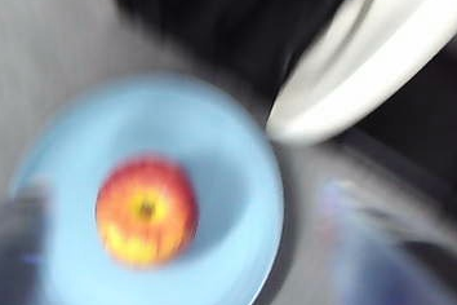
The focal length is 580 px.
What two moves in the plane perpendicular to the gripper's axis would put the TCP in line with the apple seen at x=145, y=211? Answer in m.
Left: 0.027 m / down: 0.133 m.
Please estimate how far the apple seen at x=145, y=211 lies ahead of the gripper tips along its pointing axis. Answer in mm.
192 mm.
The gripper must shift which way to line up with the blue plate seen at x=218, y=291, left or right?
Right.
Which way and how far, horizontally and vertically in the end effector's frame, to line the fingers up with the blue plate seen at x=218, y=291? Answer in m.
Right: 0.020 m / down: 0.197 m.
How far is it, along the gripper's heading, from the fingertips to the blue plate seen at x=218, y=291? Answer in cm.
19.5 cm.
